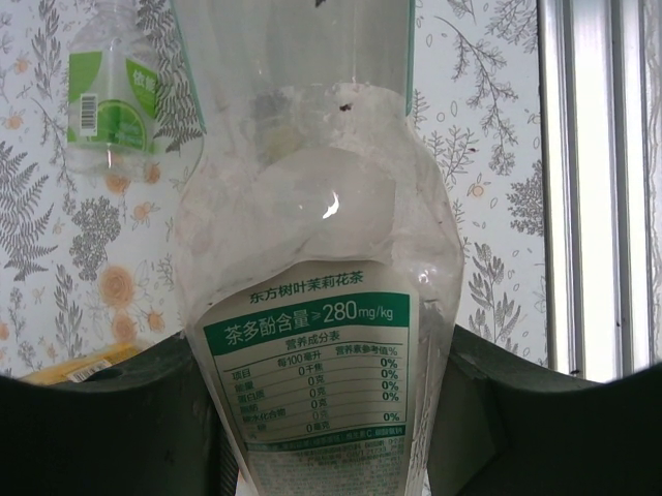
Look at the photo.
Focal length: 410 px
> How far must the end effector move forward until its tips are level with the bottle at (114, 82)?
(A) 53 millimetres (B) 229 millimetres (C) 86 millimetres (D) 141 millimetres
B
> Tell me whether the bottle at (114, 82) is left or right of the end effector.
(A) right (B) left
B
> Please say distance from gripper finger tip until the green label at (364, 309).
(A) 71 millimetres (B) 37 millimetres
A
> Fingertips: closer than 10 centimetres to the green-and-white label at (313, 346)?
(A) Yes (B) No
A
